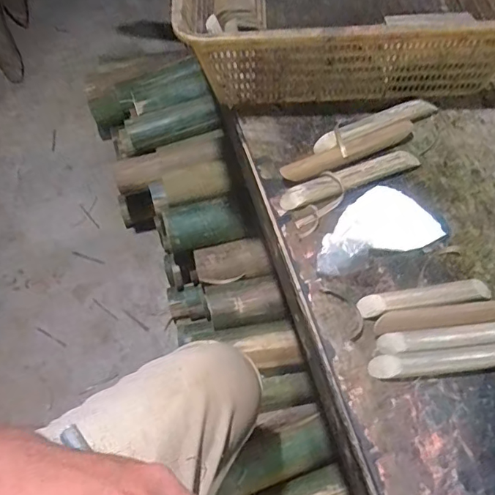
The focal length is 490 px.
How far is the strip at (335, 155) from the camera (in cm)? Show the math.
Edge pixels: (282, 177), (413, 129)
Actual span ≈ 14.7 cm
Apparent span = √((413 − 282)² + (177 − 129)²) = 140 px
Depth = focal length × actual span / apparent span = 490 × 14.7 / 140 = 51.5 cm
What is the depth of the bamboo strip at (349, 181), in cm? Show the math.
Edge pixels: (278, 204), (414, 155)
Actual span ≈ 14.7 cm
Apparent span = √((414 − 278)² + (204 − 155)²) = 145 px
Depth = focal length × actual span / apparent span = 490 × 14.7 / 145 = 49.7 cm
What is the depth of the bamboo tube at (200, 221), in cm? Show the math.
Edge pixels: (159, 233), (251, 214)
Actual span ≈ 16.6 cm
Apparent span = √((251 − 159)² + (233 − 214)²) = 94 px
Depth = focal length × actual span / apparent span = 490 × 16.6 / 94 = 86.5 cm
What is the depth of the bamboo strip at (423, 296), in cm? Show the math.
Edge pixels: (357, 309), (488, 287)
Actual span ≈ 11.6 cm
Apparent span = √((488 − 357)² + (309 − 287)²) = 133 px
Depth = focal length × actual span / apparent span = 490 × 11.6 / 133 = 42.7 cm
